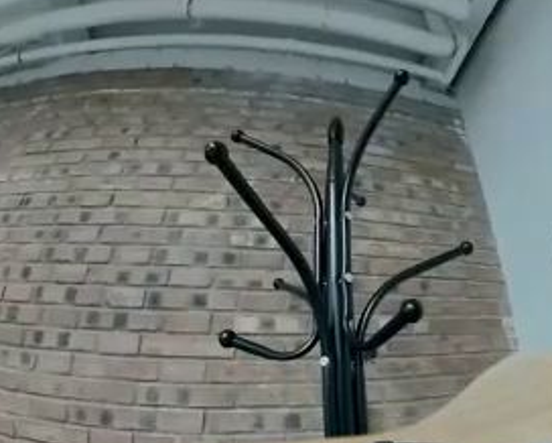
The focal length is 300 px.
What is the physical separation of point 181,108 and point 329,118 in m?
0.532

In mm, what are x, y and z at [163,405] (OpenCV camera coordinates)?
(-283, 396, 646)

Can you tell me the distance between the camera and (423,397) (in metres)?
0.605

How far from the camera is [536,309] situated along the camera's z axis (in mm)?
616

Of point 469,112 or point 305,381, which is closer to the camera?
point 305,381

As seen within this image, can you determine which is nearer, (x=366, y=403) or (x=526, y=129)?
(x=366, y=403)

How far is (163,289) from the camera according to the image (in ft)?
2.621

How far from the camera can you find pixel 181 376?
0.679m

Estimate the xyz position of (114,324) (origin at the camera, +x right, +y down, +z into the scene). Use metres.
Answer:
(-0.415, 0.232, 0.756)

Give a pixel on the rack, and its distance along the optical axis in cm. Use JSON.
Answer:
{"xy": [335, 291], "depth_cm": 34.0}

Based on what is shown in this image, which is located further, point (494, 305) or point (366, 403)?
point (494, 305)

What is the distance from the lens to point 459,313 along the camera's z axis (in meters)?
0.722

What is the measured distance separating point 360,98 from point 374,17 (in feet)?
1.052

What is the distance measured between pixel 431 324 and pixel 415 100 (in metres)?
1.007

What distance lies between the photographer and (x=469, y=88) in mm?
1174

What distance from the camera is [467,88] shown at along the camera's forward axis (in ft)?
3.914

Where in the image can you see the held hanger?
(548, 403)

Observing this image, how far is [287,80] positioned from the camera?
128.0 centimetres

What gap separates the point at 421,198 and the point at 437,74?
1.852ft
